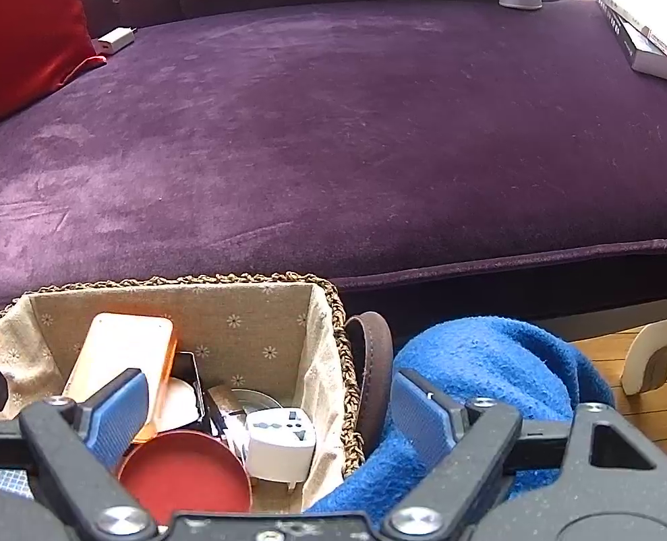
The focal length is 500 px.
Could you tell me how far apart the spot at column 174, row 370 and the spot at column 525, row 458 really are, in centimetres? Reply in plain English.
Measured in 3D, the distance from the spot at column 174, row 370 to the spot at column 525, row 458 is 27.5 centimetres.
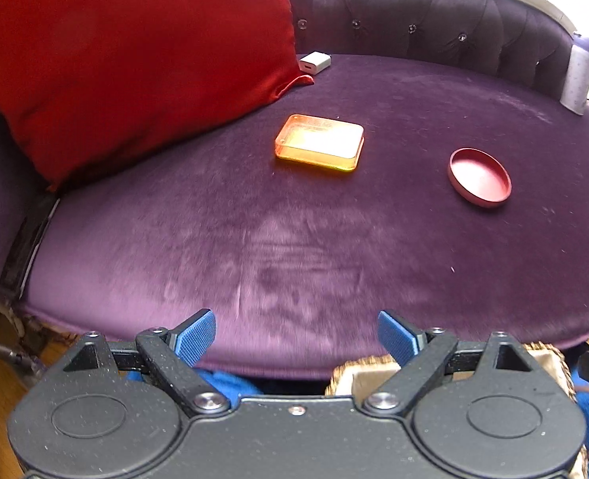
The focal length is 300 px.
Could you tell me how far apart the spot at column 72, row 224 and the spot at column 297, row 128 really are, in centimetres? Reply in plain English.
Measured in 3D, the distance from the spot at column 72, row 224 to the spot at column 297, row 128 is 29.0 centimetres.
